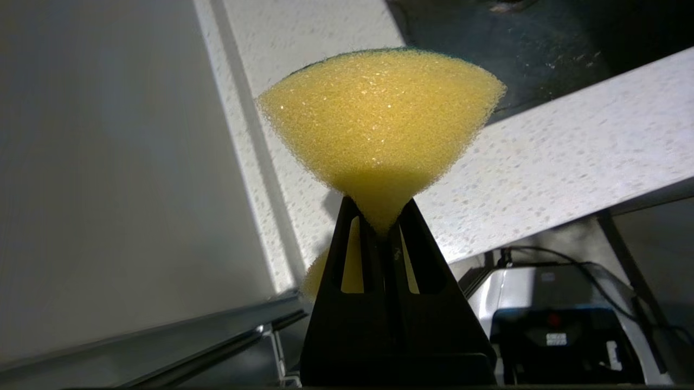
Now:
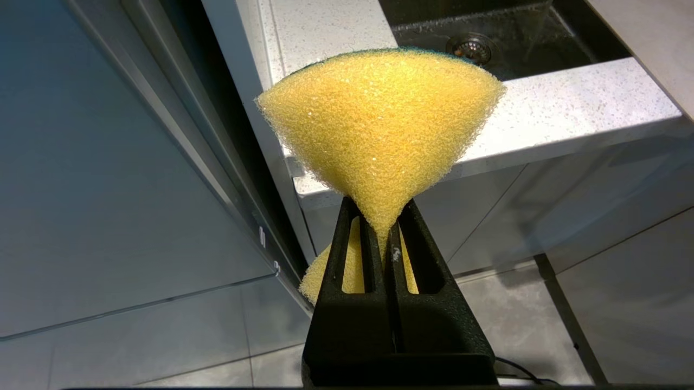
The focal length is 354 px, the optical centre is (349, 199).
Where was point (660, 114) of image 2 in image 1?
out of view
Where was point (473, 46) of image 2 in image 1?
out of view
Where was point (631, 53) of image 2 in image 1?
out of view
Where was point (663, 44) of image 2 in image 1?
out of view
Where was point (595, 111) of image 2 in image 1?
out of view
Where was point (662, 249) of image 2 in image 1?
out of view
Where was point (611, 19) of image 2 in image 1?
out of view
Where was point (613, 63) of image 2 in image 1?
out of view
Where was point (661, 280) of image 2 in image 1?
out of view
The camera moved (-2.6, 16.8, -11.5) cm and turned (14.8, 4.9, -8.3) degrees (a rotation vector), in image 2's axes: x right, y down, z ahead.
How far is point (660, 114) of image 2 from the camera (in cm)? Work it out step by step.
Same point in image 1: out of view, so can't triangulate
Estimated depth: about 42.1 cm
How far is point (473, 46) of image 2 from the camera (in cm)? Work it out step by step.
Same point in image 1: out of view, so can't triangulate
Estimated depth: about 80.6 cm
